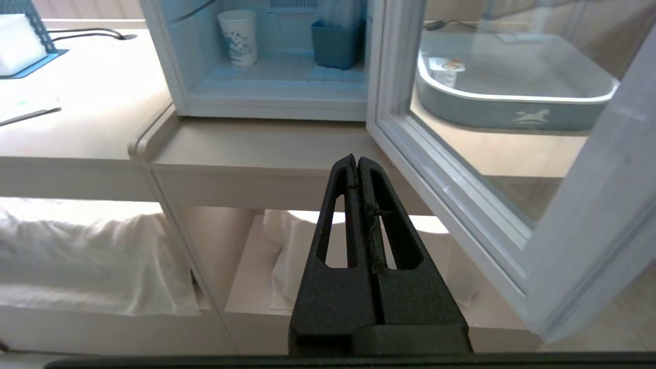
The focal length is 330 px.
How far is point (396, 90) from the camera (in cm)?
45.6
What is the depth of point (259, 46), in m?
0.694
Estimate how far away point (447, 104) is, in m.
0.585
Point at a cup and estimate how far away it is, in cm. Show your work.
Location: (236, 19)
Edge pixels: (224, 38), (255, 37)
Apparent size = √((255 − 224)² + (38 − 37)²) = 31 px
Physical size ≈ 5.8 cm
Distance = focal length × physical size / apparent size = 330 × 5.8 / 31 = 61.7 cm
